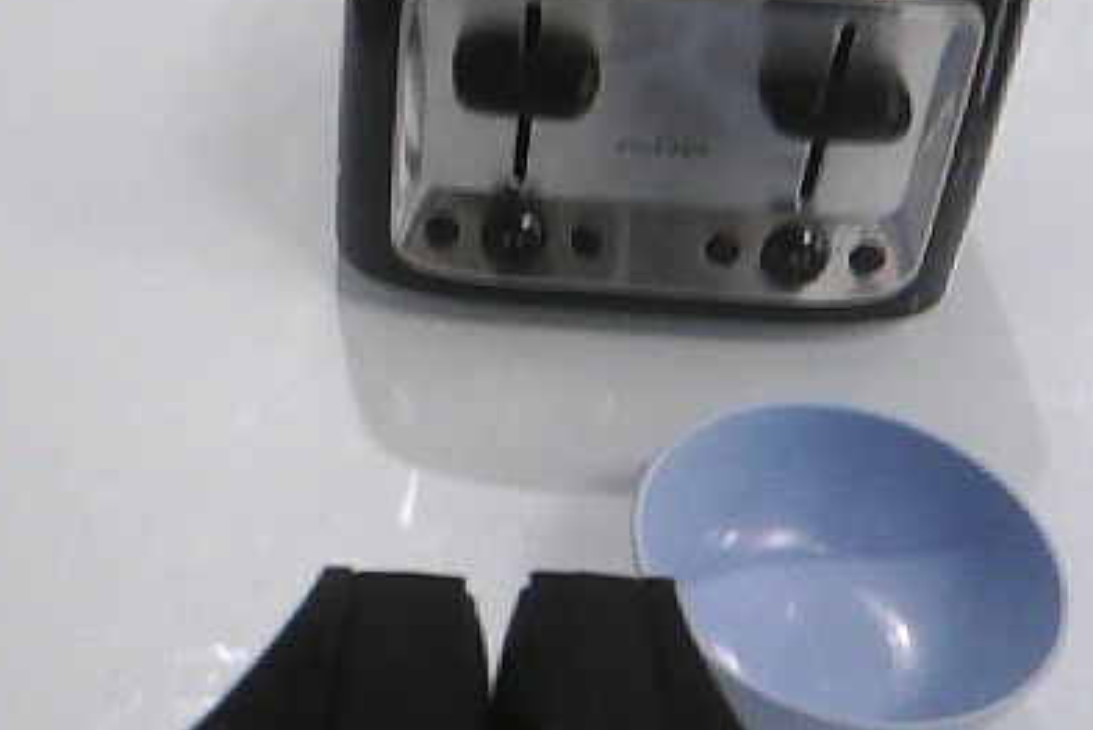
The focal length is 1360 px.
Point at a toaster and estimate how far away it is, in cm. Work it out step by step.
Position in the image: (683, 20)
Edges: (348, 15), (1013, 48)
Apparent span = sqrt((1013 - 348)^2 + (48 - 15)^2) = 666 px
True span: about 24.5 cm
Depth = focal length * true span / apparent span = 1360 * 24.5 / 666 = 50.0 cm
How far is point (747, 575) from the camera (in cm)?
47.9
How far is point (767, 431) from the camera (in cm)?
47.6
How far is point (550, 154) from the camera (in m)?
0.54
